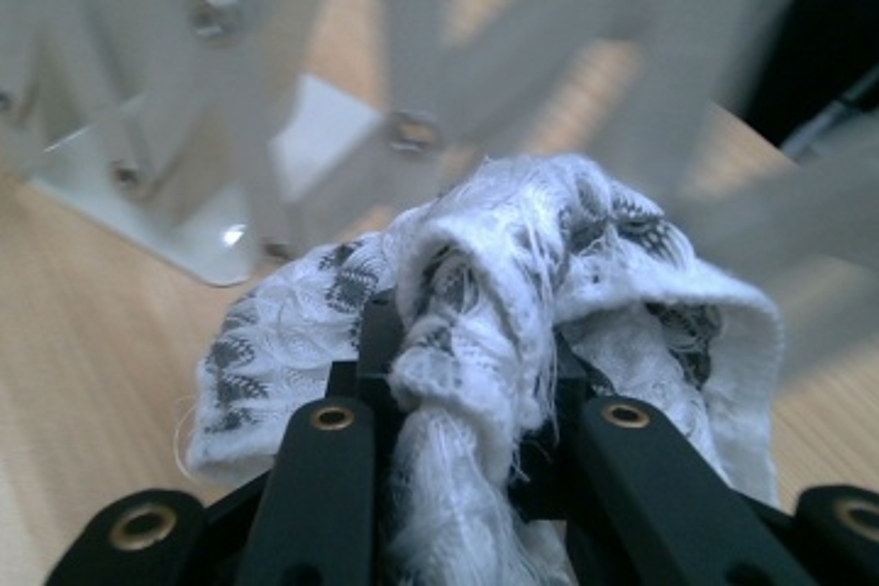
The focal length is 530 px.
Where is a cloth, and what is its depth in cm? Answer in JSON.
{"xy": [540, 252], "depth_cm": 7.7}
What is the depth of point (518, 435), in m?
0.073
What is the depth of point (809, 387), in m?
0.252
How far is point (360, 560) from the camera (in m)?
0.048
